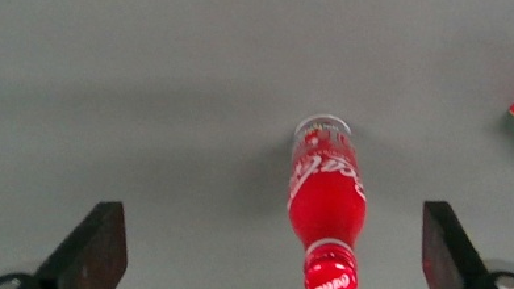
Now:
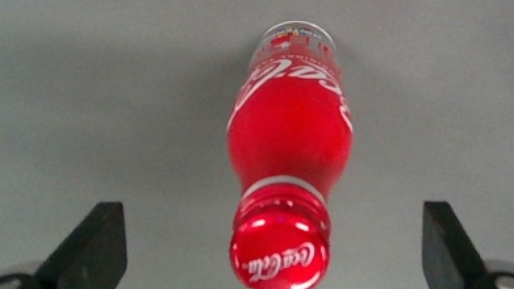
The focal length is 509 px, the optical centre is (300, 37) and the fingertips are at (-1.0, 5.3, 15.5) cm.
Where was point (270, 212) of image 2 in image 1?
[322, 260]
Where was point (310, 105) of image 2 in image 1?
[337, 189]
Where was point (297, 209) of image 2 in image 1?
[337, 257]
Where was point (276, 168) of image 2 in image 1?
[322, 234]
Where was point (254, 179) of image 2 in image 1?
[310, 241]
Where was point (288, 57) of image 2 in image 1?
[318, 153]
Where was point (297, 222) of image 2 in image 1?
[337, 264]
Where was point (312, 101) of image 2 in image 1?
[337, 187]
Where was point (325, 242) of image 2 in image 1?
[354, 273]
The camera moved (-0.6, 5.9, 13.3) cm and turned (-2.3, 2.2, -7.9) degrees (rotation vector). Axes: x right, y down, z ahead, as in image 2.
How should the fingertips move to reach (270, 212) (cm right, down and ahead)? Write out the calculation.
Match in image 1: (322, 260)
Lens distortion: small
Corrected for the turn = (322, 260) rotated by (2.3, -2.2, 7.9) degrees = (273, 236)
Disparity in y = 236 - 212 = 24 px
Pixels from centre = 236 - 37 = 199 px
Depth = (focal length * move down - pixels from centre * move ahead) / disparity = (509 * 5.9 - 199 * 13.3) / 24 = (3003.1 - 2646.7) / 24 = 356.4 / 24 = 14.8 cm
Right of the camera = (x - centre x) * depth / focal length = (270 - 300) * 14.8 / 509 = -0.9 cm
Down from the camera = (y - centre y) * depth / focal length = (212 - 37) * 14.8 / 509 = 5.1 cm
Offset = (right, down, depth) - fingertips = (-0.9, 5.1, 14.8) - (-1.0, 5.3, 15.5) = (0.1, -0.2, -0.7) cm
Between the fingers? yes
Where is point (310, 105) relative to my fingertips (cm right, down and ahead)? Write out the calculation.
Match in image 1: (337, 189)
Lens distortion: small
Corrected for the turn = (337, 189) rotated by (2.3, -2.2, 7.9) degrees = (298, 169)
Disparity in y = 169 - 105 = 64 px
Pixels from centre = 169 - 37 = 132 px
Depth = (focal length * move down - pixels from centre * move ahead) / disparity = (509 * 5.9 - 132 * 13.3) / 64 = (3003.1 - 1755.6) / 64 = 1247.5 / 64 = 19.5 cm
Right of the camera = (x - centre x) * depth / focal length = (310 - 300) * 19.5 / 509 = 0.4 cm
Down from the camera = (y - centre y) * depth / focal length = (105 - 37) * 19.5 / 509 = 2.6 cm
Offset = (right, down, depth) - fingertips = (0.4, 2.6, 19.5) - (-1.0, 5.3, 15.5) = (1.4, -2.7, 4.0) cm
Between the fingers? no
